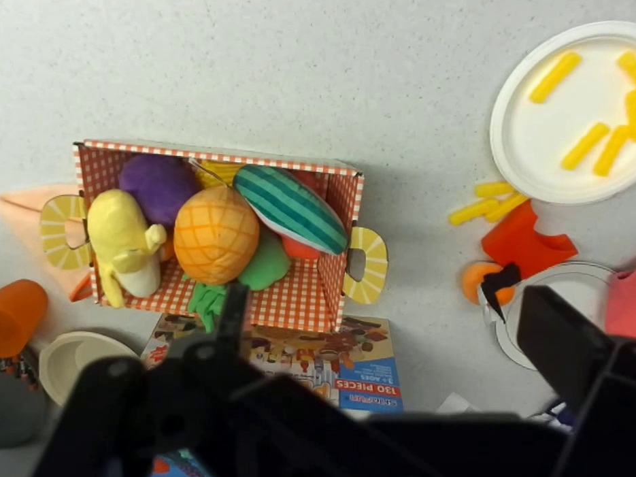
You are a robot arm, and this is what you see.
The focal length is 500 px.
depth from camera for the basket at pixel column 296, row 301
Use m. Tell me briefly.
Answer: It's roughly 0.551 meters from the lens.
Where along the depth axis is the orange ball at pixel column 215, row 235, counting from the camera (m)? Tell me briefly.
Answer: I'd say 0.444 meters.
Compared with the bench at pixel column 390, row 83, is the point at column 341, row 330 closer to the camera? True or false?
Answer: False.
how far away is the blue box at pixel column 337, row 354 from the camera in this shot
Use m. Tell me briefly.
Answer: It's roughly 0.559 meters from the lens.
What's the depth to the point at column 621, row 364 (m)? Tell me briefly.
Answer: That's 0.114 meters.
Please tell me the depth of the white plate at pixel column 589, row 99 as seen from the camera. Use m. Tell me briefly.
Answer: Roughly 0.507 meters from the viewpoint.
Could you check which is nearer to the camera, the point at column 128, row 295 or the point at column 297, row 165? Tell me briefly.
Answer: The point at column 297, row 165, it seems.
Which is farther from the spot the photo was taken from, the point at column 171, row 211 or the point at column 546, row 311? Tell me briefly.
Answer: My answer is the point at column 171, row 211.
